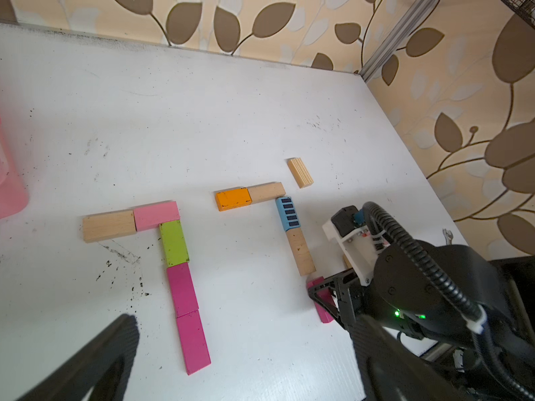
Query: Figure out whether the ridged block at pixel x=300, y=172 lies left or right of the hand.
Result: right
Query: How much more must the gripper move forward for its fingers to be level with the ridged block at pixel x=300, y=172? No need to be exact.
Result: about 37 centimetres
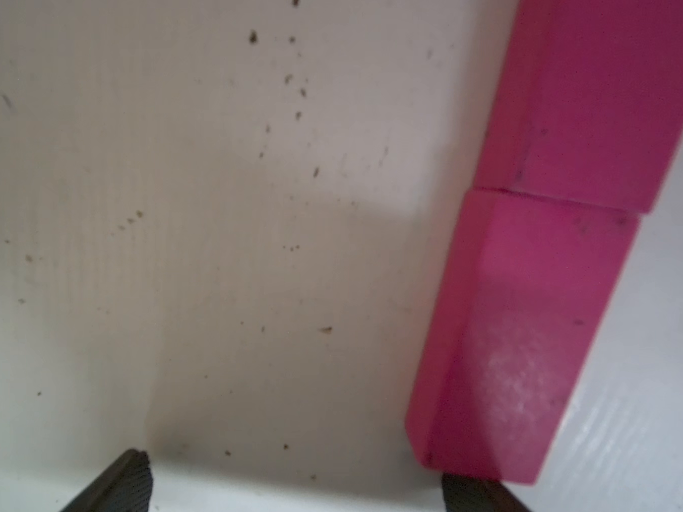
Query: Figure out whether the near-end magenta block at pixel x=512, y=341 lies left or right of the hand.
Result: right
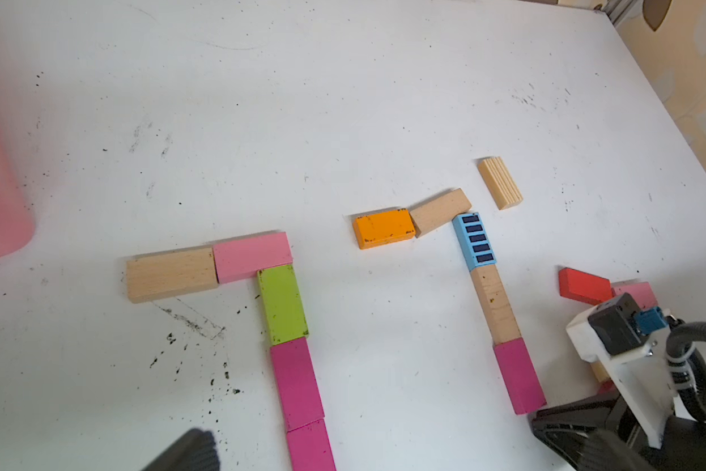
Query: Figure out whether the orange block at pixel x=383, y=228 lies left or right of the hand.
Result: left
